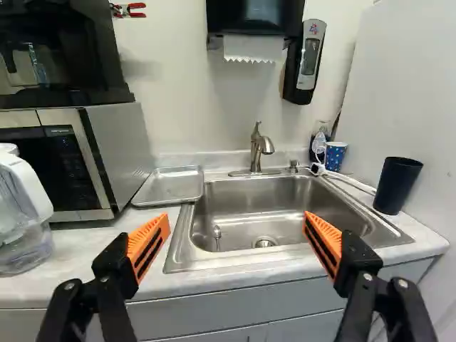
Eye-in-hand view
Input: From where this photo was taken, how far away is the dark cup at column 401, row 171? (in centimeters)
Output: approx. 46.8 cm
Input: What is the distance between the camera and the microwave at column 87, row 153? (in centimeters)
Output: approx. 39.4 cm
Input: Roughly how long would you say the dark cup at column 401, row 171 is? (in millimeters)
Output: approx. 180 mm
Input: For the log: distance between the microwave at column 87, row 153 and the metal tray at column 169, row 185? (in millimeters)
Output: approx. 340 mm
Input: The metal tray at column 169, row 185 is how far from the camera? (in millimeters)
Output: approx. 715 mm
